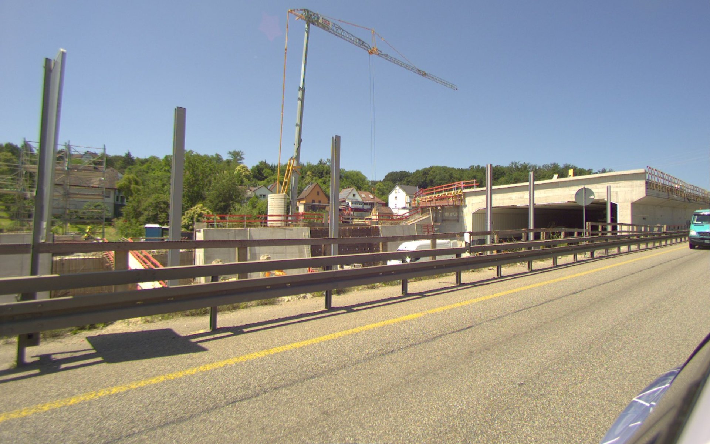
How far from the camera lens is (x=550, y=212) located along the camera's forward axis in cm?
6215

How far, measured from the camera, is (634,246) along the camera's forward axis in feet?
63.4

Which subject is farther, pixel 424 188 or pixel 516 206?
pixel 424 188

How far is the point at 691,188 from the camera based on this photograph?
1872 inches

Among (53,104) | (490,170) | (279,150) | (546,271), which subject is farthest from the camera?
(279,150)

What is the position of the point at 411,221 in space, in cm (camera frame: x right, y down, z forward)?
(791, 40, 4750)

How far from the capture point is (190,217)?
5582 centimetres

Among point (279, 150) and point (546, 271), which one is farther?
point (279, 150)

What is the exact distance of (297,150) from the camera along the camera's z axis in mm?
48315

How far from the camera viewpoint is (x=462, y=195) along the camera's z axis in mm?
48495

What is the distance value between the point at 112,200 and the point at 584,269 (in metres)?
78.9

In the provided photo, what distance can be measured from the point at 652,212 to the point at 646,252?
26.8 m

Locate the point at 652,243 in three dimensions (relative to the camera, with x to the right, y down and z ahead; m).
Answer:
(18.03, 1.47, 21.91)

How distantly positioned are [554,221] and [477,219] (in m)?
13.1

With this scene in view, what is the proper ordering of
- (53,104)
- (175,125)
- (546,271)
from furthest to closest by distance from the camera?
(546,271), (175,125), (53,104)

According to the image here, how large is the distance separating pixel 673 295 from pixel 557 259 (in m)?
6.97

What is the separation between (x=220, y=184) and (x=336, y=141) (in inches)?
2328

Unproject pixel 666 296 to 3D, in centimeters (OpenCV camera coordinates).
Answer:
(636, 152, 739)

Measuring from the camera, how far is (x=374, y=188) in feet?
188

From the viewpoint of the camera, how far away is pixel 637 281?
30.1 feet

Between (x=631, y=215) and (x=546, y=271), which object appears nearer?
(x=546, y=271)

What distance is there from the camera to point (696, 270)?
444 inches

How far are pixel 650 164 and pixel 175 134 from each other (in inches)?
1605
